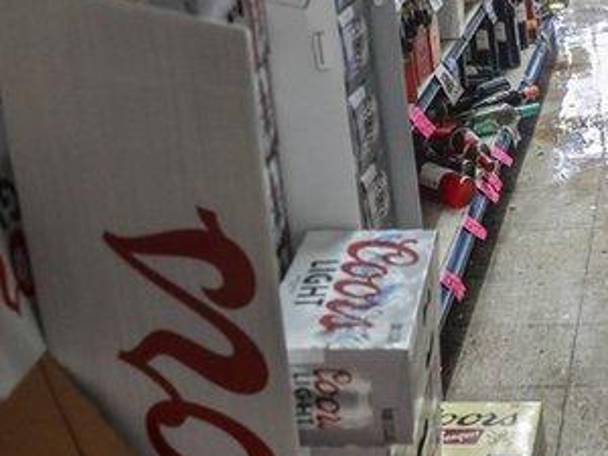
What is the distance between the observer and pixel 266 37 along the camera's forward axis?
2284 mm

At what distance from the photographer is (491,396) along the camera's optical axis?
3593 mm

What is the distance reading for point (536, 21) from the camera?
636 centimetres

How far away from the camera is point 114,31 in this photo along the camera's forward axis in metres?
1.62

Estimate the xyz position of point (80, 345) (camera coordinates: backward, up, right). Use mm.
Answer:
(-1840, -167, -318)

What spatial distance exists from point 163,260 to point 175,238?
0.04m

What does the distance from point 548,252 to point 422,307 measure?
2380 millimetres

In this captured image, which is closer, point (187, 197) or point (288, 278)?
point (187, 197)

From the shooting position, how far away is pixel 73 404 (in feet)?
6.06

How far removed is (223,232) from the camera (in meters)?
1.68

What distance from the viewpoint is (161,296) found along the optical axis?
176 centimetres

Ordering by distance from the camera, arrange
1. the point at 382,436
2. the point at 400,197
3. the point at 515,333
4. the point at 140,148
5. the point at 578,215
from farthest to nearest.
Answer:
the point at 578,215 → the point at 515,333 → the point at 400,197 → the point at 382,436 → the point at 140,148

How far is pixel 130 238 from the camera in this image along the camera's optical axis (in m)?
1.74

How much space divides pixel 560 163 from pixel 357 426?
136 inches

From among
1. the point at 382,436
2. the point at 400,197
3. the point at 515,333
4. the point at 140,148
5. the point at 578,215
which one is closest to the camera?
the point at 140,148

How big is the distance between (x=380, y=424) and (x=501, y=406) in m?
1.15

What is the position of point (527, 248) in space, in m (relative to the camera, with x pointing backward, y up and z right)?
(-4.51, -0.08, 0.84)

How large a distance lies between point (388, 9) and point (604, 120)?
3.32 metres

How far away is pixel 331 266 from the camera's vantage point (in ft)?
7.58

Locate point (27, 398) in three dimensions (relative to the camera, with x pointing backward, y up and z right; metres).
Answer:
(-1.86, -0.24, -0.39)

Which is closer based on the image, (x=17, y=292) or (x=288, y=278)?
(x=17, y=292)

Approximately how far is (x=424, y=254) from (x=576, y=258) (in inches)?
86.8
